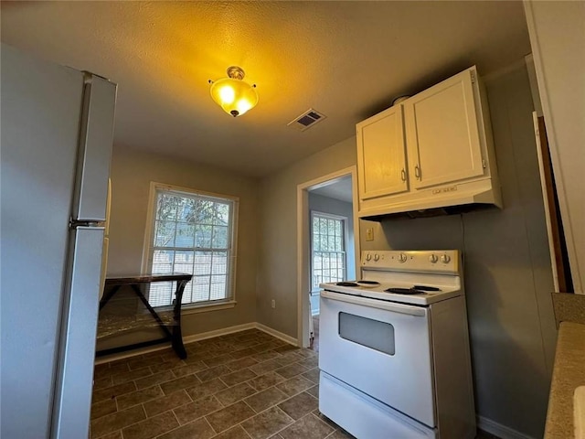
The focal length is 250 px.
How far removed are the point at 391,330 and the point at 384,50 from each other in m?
1.67

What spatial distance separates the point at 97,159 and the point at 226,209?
9.82ft

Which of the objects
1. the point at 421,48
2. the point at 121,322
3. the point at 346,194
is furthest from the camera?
the point at 346,194

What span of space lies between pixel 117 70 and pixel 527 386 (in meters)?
3.30

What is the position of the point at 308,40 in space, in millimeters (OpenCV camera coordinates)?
(95, -1064, 1475)

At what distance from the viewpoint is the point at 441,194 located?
1.59m

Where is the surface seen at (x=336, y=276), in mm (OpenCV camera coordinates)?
(944, 1216, 5273)

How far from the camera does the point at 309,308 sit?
3154mm

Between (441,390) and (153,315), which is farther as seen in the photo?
(153,315)

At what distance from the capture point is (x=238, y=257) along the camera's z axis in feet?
12.1

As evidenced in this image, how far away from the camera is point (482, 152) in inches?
57.1

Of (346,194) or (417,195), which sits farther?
(346,194)

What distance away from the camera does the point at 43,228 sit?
0.62 meters

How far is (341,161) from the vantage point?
9.03 feet

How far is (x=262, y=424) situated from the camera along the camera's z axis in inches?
64.2

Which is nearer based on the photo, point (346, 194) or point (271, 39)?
point (271, 39)

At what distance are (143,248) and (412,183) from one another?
115 inches

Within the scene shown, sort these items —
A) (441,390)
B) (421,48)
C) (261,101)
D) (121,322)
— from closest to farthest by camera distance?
(441,390) < (421,48) < (261,101) < (121,322)

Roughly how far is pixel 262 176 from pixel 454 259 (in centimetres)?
292

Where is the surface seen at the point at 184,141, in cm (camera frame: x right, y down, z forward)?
(-121, -87, 276)

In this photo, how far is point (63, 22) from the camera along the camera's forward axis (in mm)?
1370

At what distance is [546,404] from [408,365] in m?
0.91

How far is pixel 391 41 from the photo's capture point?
4.83ft
